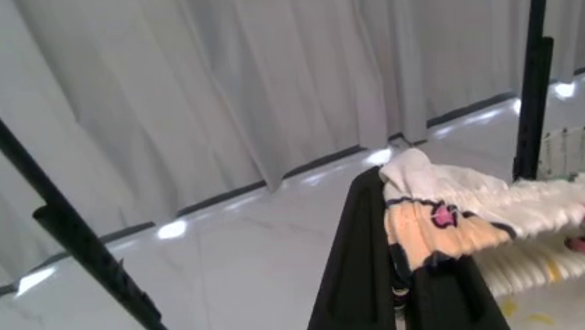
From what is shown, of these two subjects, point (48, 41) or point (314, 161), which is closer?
point (48, 41)

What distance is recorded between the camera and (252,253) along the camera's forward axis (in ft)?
4.768

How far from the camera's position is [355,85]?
61.64 inches

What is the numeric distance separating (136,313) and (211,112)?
87.6cm

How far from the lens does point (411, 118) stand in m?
1.581

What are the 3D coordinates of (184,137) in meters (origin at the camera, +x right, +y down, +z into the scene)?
(-0.341, -0.086, 1.543)

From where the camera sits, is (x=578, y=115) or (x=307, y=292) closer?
(x=307, y=292)

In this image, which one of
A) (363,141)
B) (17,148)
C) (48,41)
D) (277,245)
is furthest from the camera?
(363,141)

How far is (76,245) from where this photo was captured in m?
0.641

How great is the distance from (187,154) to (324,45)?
1.900ft

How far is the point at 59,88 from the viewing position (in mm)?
1329

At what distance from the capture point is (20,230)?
155.5 cm

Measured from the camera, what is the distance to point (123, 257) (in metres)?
1.577

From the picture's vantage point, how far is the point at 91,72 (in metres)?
1.352

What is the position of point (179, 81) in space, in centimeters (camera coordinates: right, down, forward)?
(-33.1, -24.8, 143.6)

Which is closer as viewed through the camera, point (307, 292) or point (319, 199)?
point (307, 292)

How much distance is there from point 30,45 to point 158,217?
639 mm

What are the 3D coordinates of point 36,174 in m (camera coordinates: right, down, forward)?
(-0.306, 0.013, 0.590)

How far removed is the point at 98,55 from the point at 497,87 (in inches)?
54.03

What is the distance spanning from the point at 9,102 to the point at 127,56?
331 millimetres

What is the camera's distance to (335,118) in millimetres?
1627

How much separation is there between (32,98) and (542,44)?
1277 mm

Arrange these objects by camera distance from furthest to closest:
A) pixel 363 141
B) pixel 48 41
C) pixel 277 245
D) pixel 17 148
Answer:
pixel 363 141, pixel 277 245, pixel 48 41, pixel 17 148
